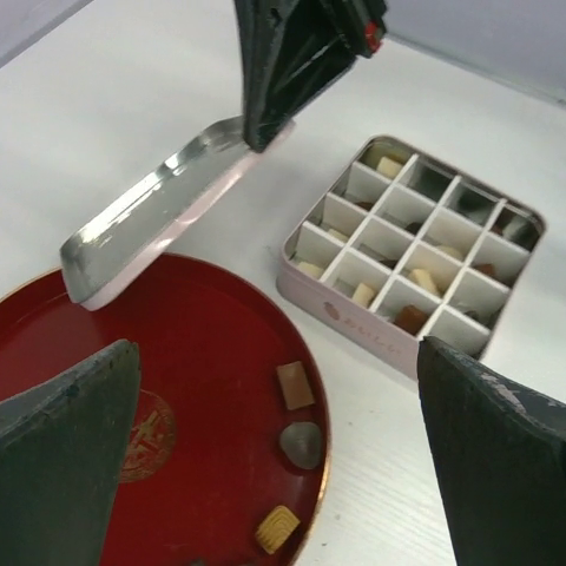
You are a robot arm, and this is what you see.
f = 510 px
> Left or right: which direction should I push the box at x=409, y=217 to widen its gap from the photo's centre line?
right
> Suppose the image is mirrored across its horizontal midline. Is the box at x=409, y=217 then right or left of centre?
right
